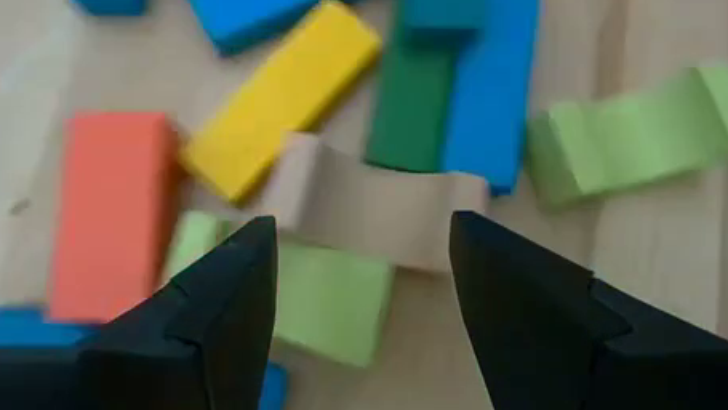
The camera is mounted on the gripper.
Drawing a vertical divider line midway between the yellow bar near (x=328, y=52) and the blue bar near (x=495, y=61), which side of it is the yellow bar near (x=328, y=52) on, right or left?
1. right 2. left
2
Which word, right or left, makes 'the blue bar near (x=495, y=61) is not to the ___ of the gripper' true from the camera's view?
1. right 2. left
2
